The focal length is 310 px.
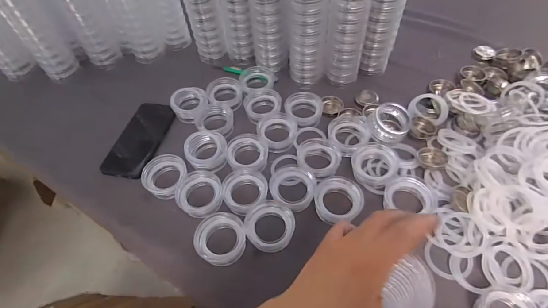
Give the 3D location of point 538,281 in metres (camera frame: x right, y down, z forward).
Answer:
(0.343, 0.165, 0.401)

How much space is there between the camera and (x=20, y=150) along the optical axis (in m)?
0.68

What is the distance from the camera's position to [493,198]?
431 millimetres

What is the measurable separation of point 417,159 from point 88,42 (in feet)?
2.29

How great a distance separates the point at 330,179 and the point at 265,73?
272mm

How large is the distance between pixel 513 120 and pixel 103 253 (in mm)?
1293

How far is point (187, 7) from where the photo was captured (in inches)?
24.12

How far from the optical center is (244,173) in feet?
1.59

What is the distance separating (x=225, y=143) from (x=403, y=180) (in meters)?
0.28

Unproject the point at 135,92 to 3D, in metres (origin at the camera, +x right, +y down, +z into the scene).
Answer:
(-0.347, -0.154, 0.774)

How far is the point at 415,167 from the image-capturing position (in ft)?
1.62

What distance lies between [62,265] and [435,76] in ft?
4.57

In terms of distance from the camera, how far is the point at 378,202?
46.5 cm

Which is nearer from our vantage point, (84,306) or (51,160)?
(51,160)

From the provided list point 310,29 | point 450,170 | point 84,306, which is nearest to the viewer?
point 450,170

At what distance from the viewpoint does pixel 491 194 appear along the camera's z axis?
0.43 meters

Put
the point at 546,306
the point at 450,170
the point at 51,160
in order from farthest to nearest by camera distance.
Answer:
the point at 51,160
the point at 450,170
the point at 546,306

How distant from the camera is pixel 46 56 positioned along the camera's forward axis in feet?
2.11

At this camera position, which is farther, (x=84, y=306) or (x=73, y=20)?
(x=84, y=306)

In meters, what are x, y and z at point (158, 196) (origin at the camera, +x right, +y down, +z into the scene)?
(-0.183, 0.067, 0.488)

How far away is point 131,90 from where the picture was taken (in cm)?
76.8

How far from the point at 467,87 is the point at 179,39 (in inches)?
24.70

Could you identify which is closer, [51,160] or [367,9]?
[367,9]
